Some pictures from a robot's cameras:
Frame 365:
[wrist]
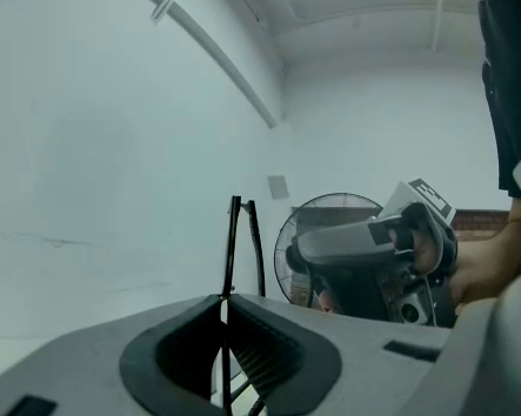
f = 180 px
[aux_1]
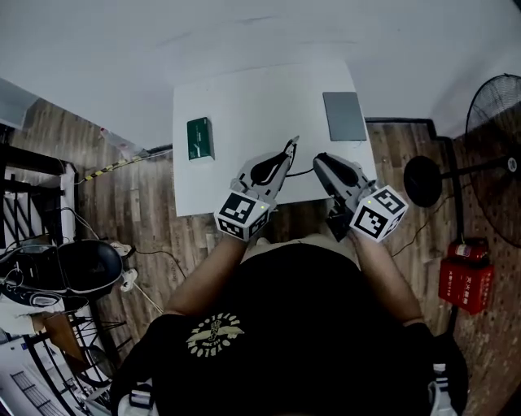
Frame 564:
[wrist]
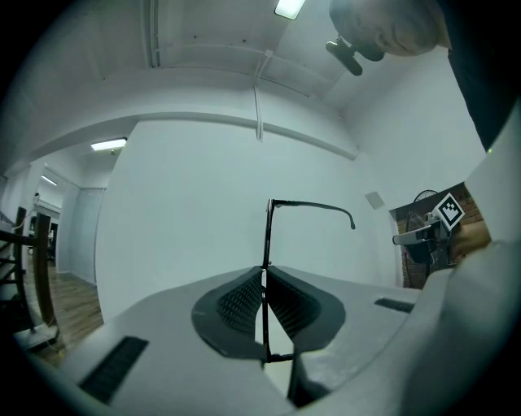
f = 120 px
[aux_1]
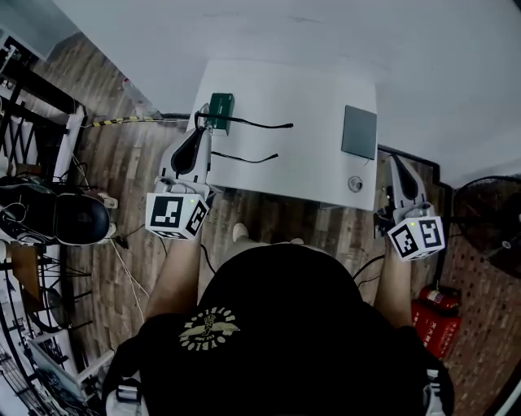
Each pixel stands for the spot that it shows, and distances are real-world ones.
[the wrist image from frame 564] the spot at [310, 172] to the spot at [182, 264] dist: 109 cm
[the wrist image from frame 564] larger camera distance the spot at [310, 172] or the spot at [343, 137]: the spot at [343, 137]
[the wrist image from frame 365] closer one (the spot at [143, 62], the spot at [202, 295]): the spot at [143, 62]
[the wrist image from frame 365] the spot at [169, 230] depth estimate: 63 cm
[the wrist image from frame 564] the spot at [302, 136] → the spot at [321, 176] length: 43 cm
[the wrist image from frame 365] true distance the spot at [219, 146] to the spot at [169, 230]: 54 cm
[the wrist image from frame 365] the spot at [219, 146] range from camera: 91 cm
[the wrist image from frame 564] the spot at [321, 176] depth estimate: 100 cm
